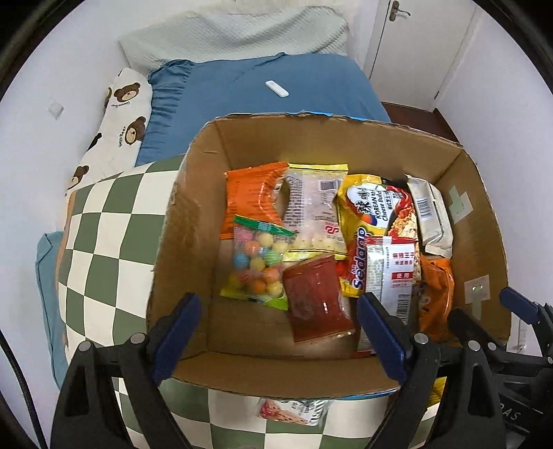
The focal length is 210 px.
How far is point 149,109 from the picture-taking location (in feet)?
2.613

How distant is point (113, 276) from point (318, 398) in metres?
0.297

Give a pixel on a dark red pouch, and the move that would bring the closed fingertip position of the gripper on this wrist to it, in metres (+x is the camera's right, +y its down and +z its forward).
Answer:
(316, 304), offset (0.039, 0.036, 0.068)

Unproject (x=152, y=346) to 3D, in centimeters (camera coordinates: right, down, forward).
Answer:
(-4.7, 4.3, 6.2)

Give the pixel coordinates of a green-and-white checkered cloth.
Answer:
(103, 221)

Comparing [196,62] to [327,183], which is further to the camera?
[196,62]

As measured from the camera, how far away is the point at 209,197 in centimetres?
21.5

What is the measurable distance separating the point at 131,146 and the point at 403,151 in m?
0.983

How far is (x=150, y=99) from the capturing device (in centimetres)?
81.2

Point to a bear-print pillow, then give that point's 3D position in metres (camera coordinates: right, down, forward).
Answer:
(120, 117), at (-0.751, -0.552, 0.702)

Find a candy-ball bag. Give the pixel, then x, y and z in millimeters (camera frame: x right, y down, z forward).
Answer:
(257, 263), at (-19, 30, 206)

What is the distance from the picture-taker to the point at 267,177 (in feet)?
0.711

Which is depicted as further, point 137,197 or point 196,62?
point 196,62

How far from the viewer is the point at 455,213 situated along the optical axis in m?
0.213

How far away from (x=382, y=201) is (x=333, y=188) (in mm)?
64

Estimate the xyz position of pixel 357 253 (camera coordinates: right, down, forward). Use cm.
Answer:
(8.2, 2.1, 20.6)

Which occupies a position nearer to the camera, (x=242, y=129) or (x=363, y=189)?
(x=242, y=129)

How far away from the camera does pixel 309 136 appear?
0.214 meters

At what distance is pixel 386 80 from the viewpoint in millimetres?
1214

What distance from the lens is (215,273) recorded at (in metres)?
0.230

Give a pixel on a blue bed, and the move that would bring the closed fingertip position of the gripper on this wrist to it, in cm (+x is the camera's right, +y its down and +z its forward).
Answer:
[262, 90], offset (-6.7, -69.9, 70.0)

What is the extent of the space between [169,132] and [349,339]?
3.123ft
